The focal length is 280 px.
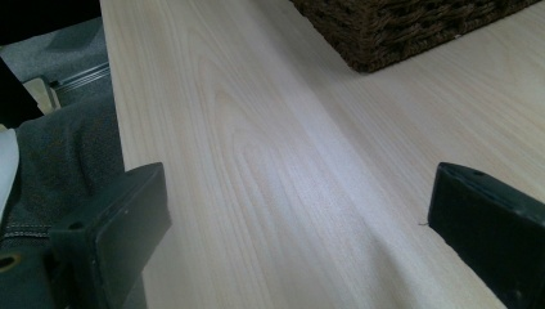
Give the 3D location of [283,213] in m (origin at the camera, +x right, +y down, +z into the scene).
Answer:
(0.006, 0.030, 0.142)

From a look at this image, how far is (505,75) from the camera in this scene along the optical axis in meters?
0.173

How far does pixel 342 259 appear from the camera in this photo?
127mm

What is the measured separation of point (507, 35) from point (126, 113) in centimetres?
26.8

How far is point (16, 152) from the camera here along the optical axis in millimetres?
257

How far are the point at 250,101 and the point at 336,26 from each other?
77 mm

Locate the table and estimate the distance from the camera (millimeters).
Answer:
(269, 161), 159 millimeters

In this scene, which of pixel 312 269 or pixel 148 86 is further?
pixel 148 86

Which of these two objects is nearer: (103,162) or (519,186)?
(519,186)

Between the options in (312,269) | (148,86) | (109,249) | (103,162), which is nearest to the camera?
(109,249)

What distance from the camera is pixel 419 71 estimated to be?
7.16 inches

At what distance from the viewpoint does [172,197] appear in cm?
15.4

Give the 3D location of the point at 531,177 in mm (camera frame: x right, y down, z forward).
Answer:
(128, 11, 137)

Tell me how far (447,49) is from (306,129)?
4.59 inches

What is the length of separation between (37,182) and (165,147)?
6.91 inches

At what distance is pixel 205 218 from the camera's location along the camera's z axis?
0.478ft

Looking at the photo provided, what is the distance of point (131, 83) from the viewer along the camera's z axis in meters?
0.209

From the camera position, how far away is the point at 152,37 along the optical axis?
0.777ft
